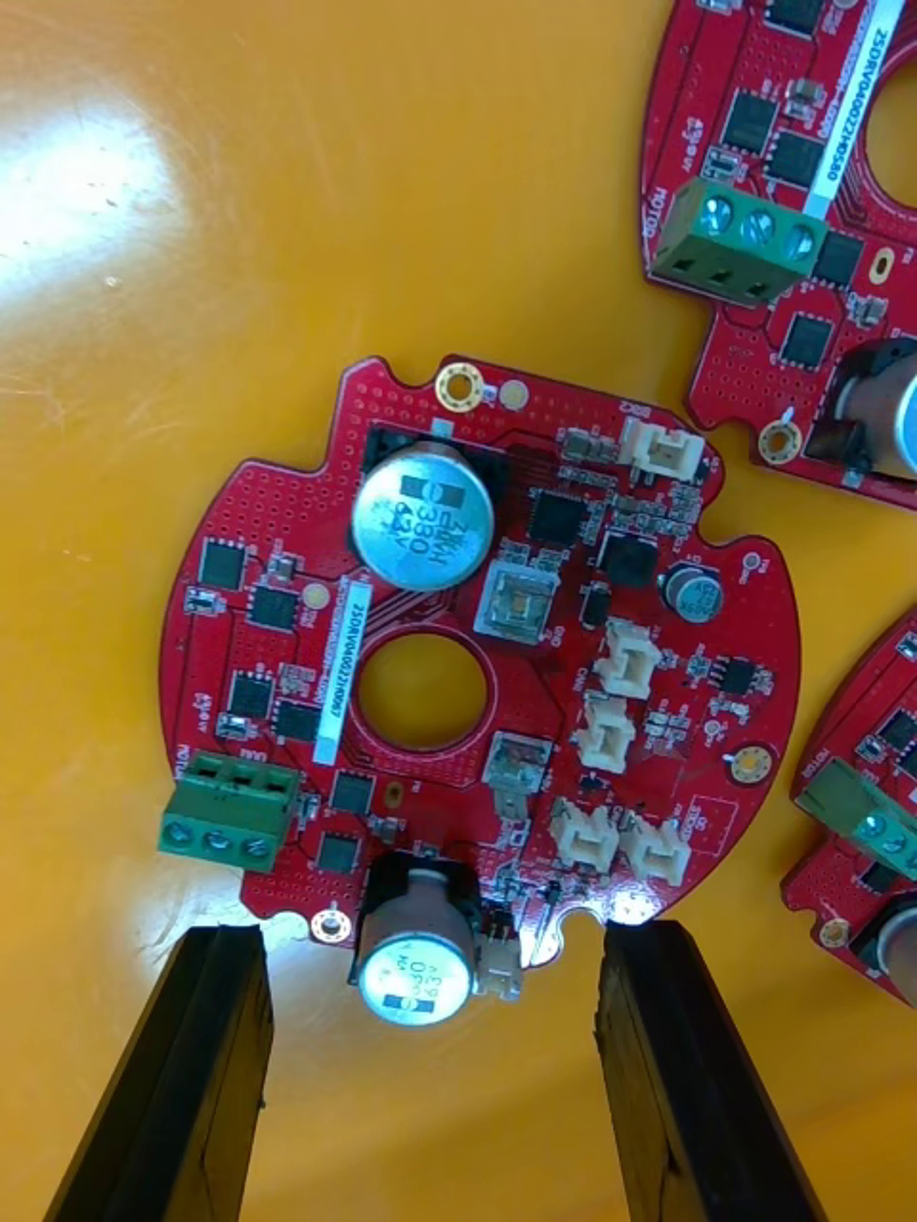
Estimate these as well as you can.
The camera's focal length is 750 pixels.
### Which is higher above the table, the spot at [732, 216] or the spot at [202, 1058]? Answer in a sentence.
It's the spot at [202, 1058].

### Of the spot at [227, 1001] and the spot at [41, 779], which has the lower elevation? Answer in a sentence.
It's the spot at [41, 779].

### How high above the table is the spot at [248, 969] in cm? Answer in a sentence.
Its height is 2.5 cm.

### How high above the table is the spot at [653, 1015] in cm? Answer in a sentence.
Its height is 4.2 cm.

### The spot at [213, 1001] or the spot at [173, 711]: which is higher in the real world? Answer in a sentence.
It's the spot at [213, 1001].

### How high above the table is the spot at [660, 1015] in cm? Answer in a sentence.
It's 4.2 cm up.

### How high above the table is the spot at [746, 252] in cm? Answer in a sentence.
Its height is 1.7 cm.

